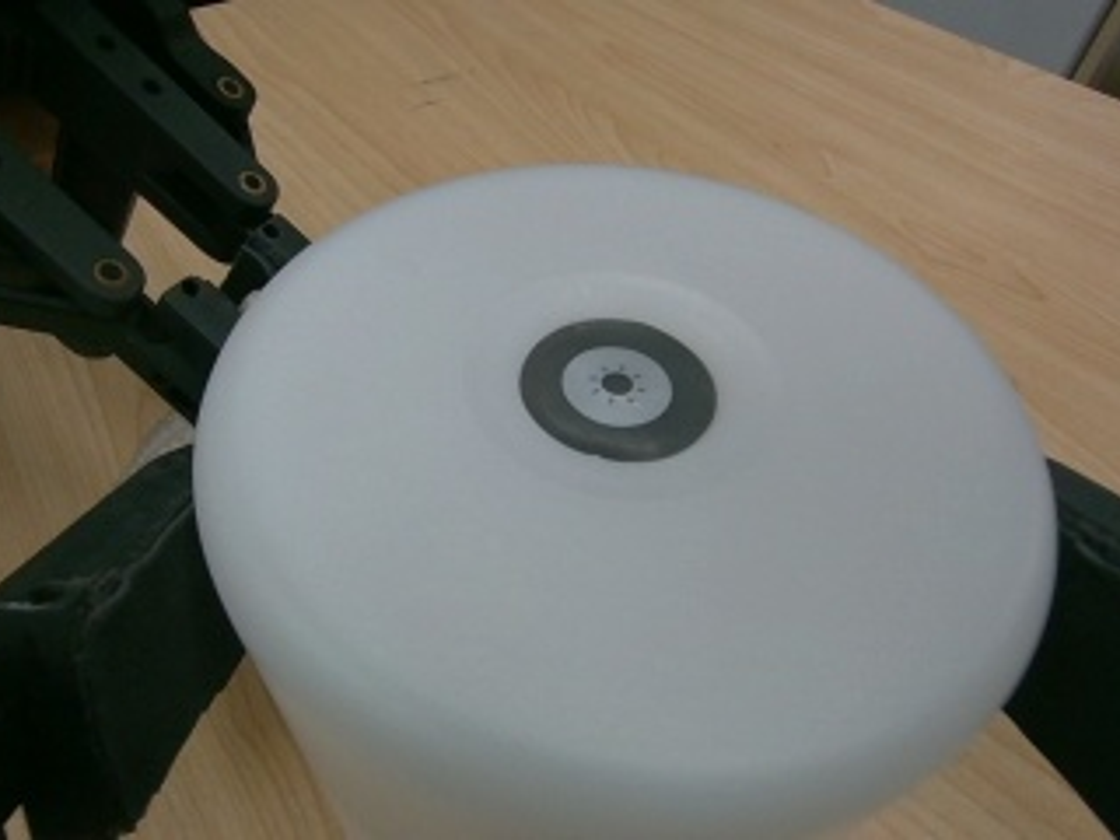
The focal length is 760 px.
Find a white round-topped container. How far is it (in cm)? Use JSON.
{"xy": [656, 617], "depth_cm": 5.5}
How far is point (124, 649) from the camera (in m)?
0.062
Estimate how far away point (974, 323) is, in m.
0.267
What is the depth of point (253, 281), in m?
0.139
